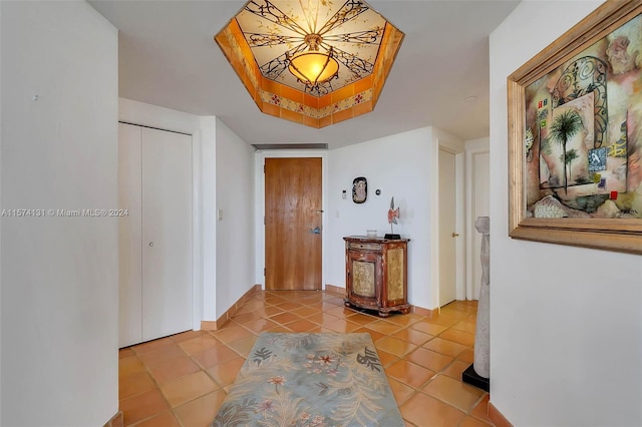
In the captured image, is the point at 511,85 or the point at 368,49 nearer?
the point at 511,85

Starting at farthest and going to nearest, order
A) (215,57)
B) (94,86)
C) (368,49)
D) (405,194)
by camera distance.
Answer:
(405,194) → (368,49) → (215,57) → (94,86)

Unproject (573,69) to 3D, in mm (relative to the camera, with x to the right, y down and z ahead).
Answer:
(947, -540, 1004)

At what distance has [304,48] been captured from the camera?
2.06m

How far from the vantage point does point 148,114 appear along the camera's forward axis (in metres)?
2.37

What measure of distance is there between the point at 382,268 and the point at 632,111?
7.89ft

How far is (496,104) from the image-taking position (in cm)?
145

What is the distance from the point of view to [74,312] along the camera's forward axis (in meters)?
1.18

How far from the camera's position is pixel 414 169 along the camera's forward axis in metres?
3.17

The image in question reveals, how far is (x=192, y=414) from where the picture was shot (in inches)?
60.1

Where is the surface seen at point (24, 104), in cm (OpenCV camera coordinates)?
(-109, -40, 99)

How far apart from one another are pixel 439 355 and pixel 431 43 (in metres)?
2.26

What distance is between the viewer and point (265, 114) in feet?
8.53

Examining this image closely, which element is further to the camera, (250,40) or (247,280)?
(247,280)

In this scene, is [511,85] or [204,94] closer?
[511,85]

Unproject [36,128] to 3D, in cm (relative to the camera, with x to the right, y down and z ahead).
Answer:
(-110, -33, 103)

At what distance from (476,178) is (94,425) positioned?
4.15 metres

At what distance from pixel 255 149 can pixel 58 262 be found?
3.15m

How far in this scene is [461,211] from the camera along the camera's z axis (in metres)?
3.58

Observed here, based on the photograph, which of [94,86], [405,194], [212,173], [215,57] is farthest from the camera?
[405,194]

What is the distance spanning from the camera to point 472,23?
4.53 ft

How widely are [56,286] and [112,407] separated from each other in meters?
0.76

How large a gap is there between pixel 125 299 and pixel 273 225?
2.12 m
